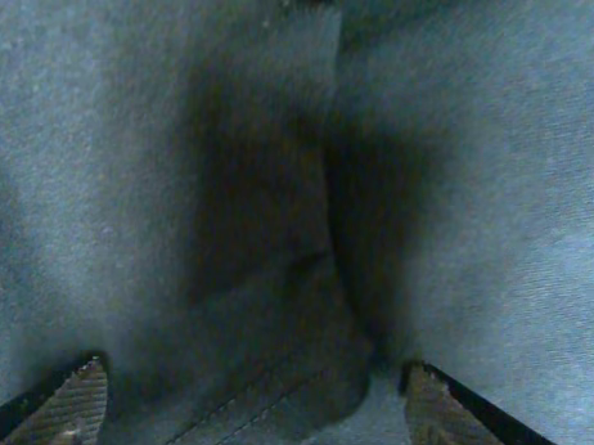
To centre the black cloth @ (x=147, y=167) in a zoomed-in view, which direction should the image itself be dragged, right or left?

right

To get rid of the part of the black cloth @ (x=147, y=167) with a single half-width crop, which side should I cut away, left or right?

left

